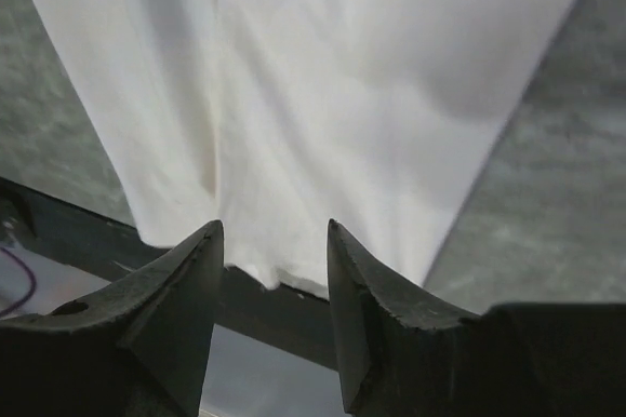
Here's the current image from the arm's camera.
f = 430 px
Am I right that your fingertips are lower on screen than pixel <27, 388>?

no

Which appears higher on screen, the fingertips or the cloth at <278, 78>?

the cloth at <278, 78>

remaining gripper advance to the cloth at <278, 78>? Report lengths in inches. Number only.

3.4

